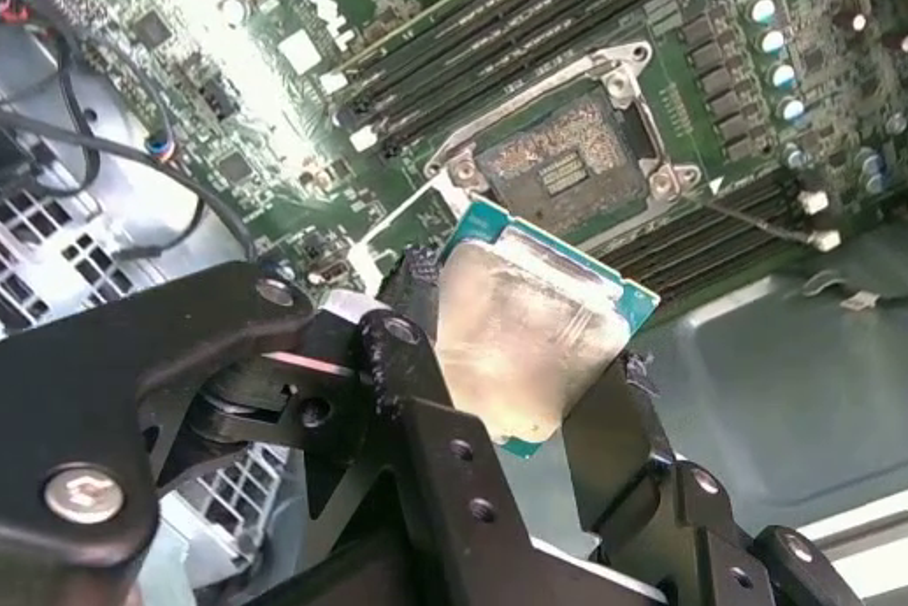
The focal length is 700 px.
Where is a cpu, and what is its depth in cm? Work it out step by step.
Pixel: (529, 338)
Endpoints: (437, 289), (594, 379)
Size in pixels = √((594 - 437)² + (379 - 289)²) = 181 px
Real size ≈ 3.9 cm
Depth = focal length × real size / size in pixels = 700 × 3.9 / 181 = 15.1 cm
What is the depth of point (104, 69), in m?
0.277
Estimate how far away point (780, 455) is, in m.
0.249
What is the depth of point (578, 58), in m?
0.271
